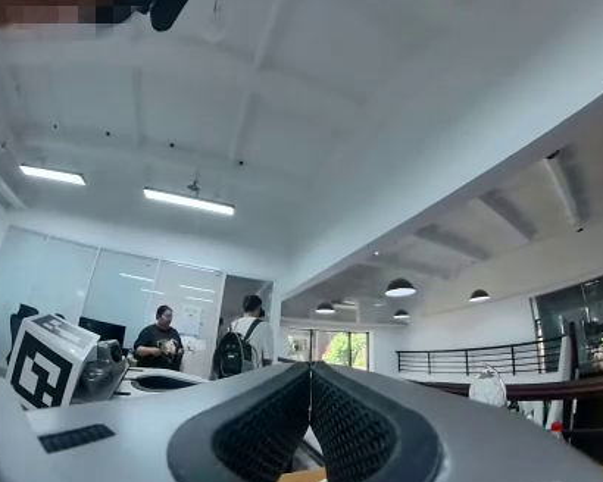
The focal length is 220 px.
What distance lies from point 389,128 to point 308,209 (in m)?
1.994

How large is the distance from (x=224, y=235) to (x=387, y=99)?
11.139 ft

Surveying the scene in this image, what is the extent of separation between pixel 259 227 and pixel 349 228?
7.836 ft

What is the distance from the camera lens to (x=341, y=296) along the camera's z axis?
22.962 ft

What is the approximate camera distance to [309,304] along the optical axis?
24.087 ft

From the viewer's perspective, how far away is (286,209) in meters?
4.244

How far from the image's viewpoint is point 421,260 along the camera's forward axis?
5844 millimetres

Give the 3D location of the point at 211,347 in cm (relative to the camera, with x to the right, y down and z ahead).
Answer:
(-149.5, 173.0, 327.4)

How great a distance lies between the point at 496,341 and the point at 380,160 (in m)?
6.550

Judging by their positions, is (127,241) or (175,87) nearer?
(175,87)

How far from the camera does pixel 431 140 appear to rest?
1.532m

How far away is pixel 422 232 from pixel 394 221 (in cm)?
342.6

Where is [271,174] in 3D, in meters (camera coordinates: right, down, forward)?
(-0.503, -1.117, 3.633)

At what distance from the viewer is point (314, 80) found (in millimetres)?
2221

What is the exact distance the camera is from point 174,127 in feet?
8.962

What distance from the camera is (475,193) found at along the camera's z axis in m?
1.253

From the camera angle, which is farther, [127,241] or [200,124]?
[127,241]

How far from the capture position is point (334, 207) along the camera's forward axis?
289.7cm

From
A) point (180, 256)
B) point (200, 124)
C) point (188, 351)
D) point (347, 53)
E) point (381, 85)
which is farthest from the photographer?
point (180, 256)

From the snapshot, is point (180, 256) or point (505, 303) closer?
point (180, 256)

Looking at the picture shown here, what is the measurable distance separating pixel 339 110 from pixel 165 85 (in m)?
2.155

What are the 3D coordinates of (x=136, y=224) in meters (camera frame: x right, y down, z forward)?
(-2.952, -0.335, 3.476)

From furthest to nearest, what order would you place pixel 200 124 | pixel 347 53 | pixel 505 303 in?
pixel 505 303 → pixel 200 124 → pixel 347 53
